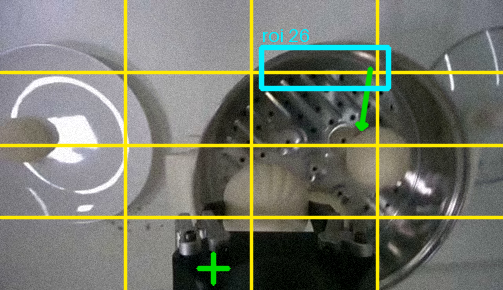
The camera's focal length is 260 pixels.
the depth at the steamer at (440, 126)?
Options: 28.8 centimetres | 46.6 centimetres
28.8 centimetres
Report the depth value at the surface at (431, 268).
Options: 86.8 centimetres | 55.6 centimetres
55.6 centimetres
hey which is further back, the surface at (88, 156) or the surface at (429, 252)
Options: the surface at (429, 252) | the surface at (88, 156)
the surface at (88, 156)
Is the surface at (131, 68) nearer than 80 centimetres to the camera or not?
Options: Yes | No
Yes
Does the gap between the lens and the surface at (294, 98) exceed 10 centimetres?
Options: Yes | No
Yes
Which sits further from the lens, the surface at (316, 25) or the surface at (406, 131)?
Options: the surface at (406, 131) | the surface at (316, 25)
the surface at (316, 25)
